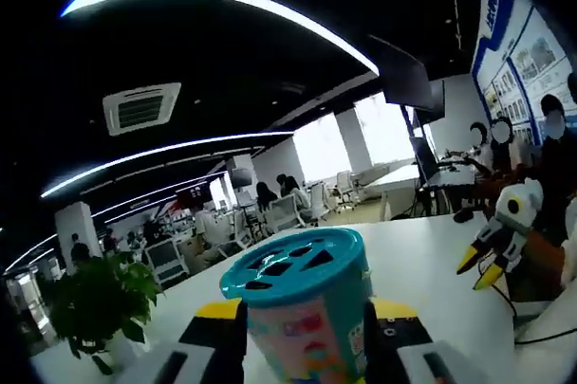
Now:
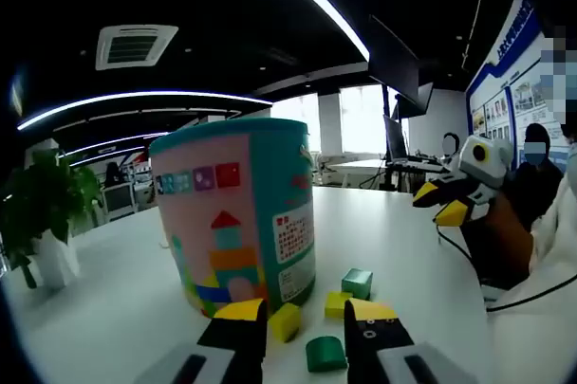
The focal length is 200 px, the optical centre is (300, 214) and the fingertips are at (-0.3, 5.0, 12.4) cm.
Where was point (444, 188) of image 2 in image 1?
[483, 246]
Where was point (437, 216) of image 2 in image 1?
[478, 282]
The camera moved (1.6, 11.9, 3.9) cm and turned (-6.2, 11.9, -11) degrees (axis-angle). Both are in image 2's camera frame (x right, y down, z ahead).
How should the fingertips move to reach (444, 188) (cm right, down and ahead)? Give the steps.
Same point in image 1: (483, 246)
Lens distortion: too large to triangulate
Depth ≈ 22.7 cm
Right of the camera ≈ 20.3 cm
Down from the camera ≈ -3.7 cm
Offset = (right, down, depth) - fingertips = (20.3, -3.7, 22.7) - (-0.3, 5.0, 12.4) = (20.6, -8.7, 10.3) cm
Would the fingertips close on that exact spot? no
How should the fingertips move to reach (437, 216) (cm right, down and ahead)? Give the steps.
Same point in image 1: (478, 282)
Lens distortion: too large to triangulate
Depth ≈ 19.6 cm
Right of the camera ≈ 16.2 cm
Down from the camera ≈ 0.2 cm
Offset = (right, down, depth) - fingertips = (16.2, 0.2, 19.6) - (-0.3, 5.0, 12.4) = (16.5, -4.8, 7.2) cm
Would the fingertips close on that exact spot? no
